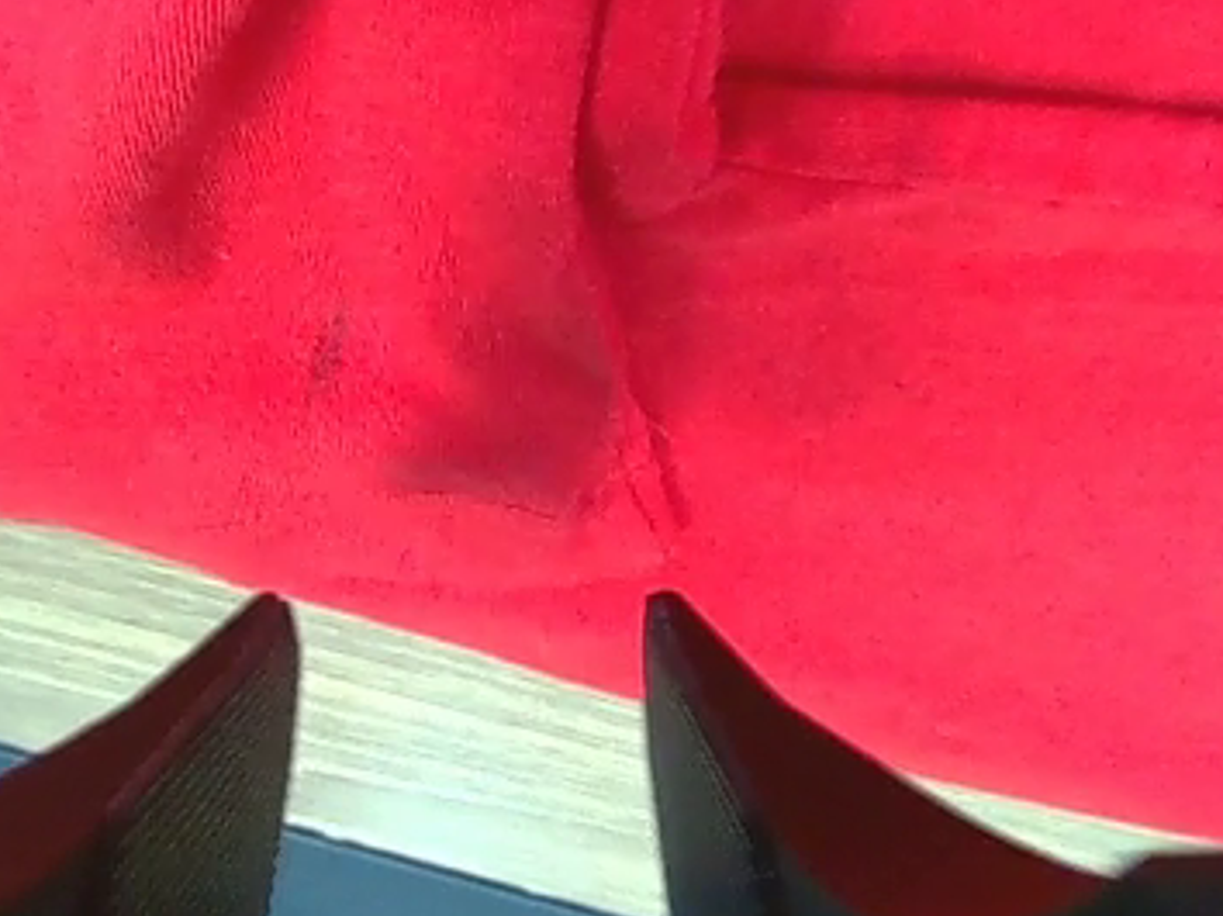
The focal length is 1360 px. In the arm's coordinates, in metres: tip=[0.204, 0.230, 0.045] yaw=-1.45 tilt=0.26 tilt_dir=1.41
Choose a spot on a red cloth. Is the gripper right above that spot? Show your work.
Red cloth: at (910, 139)
Going straight down, the gripper lands at: (503, 500)
Gap right in the picture ≈ 0.036 m
Gap up in the picture ≈ 0.051 m
Picture right, in the arm's axes = (cos(yaw), sin(yaw)) = (cos(-1.45), sin(-1.45)) = (0.121, -0.993)
Picture up, in the arm's axes = (-sin(yaw), cos(yaw)) = (0.993, 0.121)
Move = gap right · picture right + gap up · picture up = 0.036 · (0.121, -0.993) + 0.051 · (0.993, 0.121) = (0.055, -0.030) m
New position = tip + move = (0.204, 0.230) + (0.055, -0.030) = (0.259, 0.200) m
Distance to move = √(0.055² + (-0.030)²) = 0.063 m
Lined up (within 0.02 m)? 0.063 ≥ 0.02, so no
